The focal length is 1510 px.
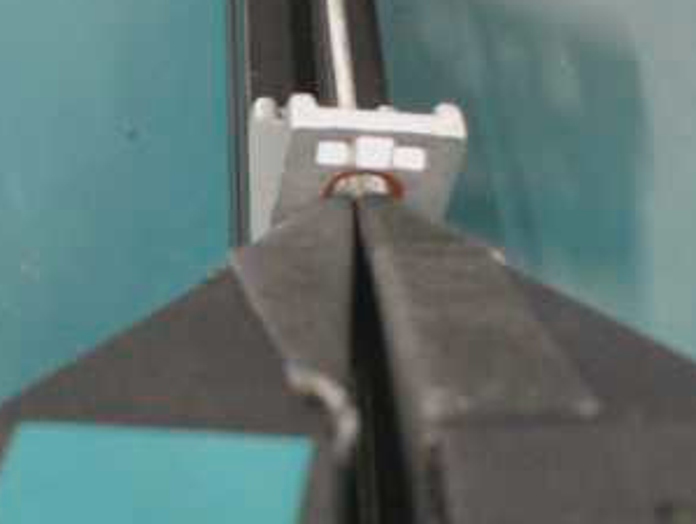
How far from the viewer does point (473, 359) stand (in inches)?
3.83

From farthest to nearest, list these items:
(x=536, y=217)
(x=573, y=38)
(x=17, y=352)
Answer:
1. (x=573, y=38)
2. (x=536, y=217)
3. (x=17, y=352)

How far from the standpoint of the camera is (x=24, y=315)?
20.9 cm

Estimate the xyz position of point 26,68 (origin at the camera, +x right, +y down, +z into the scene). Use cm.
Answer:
(-5.1, -3.1, 23.9)

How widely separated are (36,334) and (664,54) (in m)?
0.129

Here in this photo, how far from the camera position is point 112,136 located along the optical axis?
0.766 ft

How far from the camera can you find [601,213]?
24.5 centimetres

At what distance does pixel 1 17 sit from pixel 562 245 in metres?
0.098

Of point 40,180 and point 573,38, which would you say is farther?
point 573,38

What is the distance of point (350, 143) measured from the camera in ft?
0.569

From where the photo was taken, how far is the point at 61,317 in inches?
8.27

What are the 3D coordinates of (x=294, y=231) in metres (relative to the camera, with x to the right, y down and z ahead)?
(-0.005, -0.003, 0.133)

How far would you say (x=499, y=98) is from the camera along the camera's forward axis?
0.258 metres

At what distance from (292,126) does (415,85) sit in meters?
0.088

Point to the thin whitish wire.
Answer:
[338,8]

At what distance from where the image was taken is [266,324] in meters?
0.104

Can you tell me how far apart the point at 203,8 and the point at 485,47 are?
50 mm

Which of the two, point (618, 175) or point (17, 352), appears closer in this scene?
point (17, 352)
